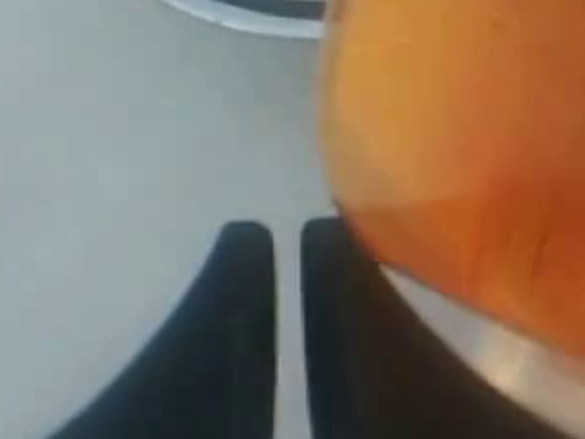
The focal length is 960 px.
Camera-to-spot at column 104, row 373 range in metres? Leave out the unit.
0.31
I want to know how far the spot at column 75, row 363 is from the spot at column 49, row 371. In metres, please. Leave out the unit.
0.01
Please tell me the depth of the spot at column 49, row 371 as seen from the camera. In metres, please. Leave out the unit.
0.32
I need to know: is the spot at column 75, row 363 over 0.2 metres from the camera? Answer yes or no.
yes
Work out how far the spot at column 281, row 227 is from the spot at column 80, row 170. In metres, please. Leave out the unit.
0.08
